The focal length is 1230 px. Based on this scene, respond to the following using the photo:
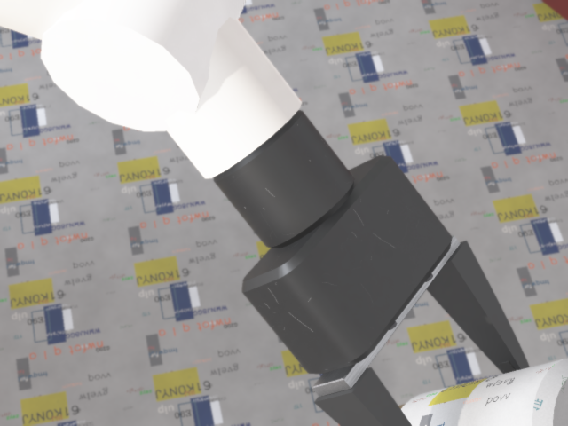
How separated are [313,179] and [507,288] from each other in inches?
50.89

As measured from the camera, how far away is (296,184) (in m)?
0.515

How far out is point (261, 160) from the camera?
511 mm

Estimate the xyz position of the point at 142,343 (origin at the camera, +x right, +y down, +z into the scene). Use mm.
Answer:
(-198, 182, 1715)

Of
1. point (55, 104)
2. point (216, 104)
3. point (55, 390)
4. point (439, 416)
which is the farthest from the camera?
point (55, 104)

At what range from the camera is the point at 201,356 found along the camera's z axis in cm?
170.5

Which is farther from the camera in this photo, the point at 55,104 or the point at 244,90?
the point at 55,104

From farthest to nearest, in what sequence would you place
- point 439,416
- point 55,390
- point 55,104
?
1. point 55,104
2. point 55,390
3. point 439,416

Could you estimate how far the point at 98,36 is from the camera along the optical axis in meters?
0.483

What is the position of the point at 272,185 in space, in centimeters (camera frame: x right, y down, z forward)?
(-0.5, -1.2, 51.4)

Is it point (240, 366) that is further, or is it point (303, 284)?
point (240, 366)

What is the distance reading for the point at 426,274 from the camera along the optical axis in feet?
1.785

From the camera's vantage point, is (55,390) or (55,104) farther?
(55,104)

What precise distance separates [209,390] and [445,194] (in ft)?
1.548

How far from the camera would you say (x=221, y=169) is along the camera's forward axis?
0.516 m

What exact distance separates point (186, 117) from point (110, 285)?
4.199ft

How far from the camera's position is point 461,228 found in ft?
5.969

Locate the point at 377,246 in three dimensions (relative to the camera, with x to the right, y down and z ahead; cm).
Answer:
(4.1, 1.4, 53.1)

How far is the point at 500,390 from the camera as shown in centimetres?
53.9

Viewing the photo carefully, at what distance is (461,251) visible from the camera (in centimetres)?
57.3

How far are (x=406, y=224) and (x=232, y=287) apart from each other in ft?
4.033

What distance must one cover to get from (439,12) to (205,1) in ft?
5.226

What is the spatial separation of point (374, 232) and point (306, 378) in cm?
117.7
